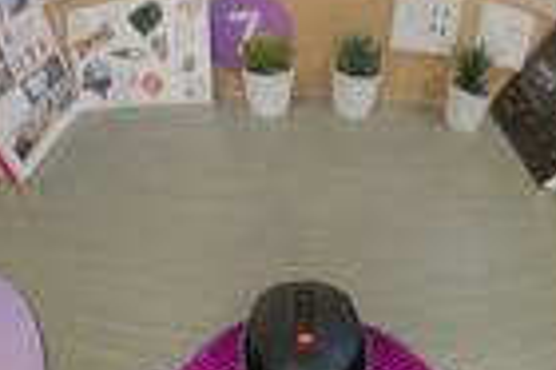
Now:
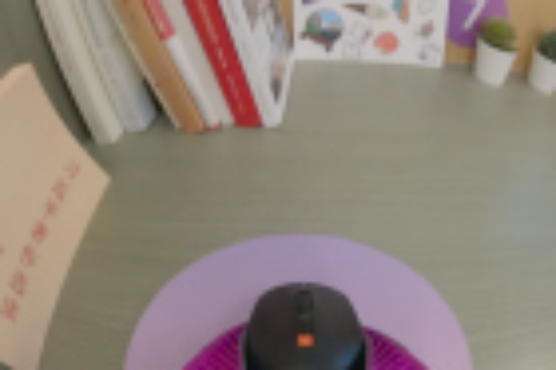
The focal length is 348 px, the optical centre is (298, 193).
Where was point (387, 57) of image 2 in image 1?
[155, 98]
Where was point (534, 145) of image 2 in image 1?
[262, 192]
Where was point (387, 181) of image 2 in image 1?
[62, 235]
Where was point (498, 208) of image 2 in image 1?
[144, 274]
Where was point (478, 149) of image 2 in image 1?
[172, 201]
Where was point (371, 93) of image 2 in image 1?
[112, 142]
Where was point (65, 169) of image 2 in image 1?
out of view
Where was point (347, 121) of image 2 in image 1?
[72, 174]
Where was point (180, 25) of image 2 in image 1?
out of view
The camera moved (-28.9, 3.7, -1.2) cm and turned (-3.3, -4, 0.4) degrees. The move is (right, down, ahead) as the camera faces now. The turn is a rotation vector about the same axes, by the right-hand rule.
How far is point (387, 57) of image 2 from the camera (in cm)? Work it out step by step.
Match in image 1: (155, 98)
Lens distortion: too large to triangulate
Depth ≈ 44.9 cm
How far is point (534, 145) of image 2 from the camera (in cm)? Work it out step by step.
Match in image 1: (262, 192)
Lens distortion: too large to triangulate
Depth ≈ 33.9 cm
